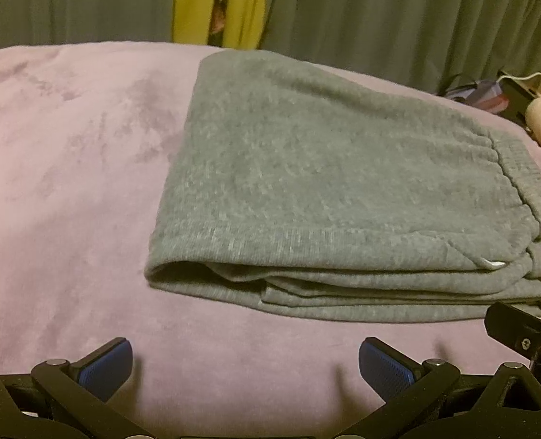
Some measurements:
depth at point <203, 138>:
9.5 in.
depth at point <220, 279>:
8.0 in.
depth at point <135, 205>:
9.3 in.
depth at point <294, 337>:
8.0 in.
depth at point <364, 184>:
10.1 in.
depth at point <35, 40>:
35.3 in.
